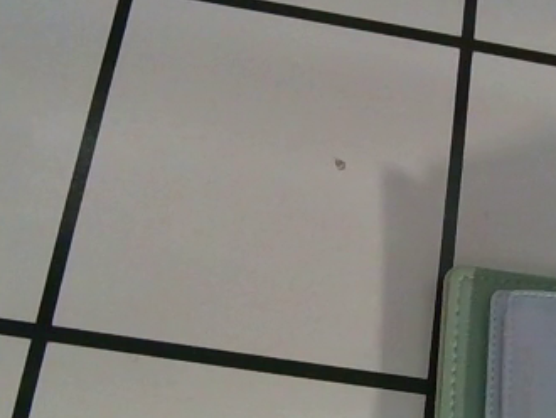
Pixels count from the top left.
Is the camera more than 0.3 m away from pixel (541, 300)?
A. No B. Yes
A

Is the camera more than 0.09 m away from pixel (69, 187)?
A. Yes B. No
A

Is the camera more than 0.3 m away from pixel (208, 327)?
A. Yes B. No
B

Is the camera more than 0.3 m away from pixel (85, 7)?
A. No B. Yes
A

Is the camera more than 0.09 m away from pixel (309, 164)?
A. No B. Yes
B

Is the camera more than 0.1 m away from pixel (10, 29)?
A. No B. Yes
B

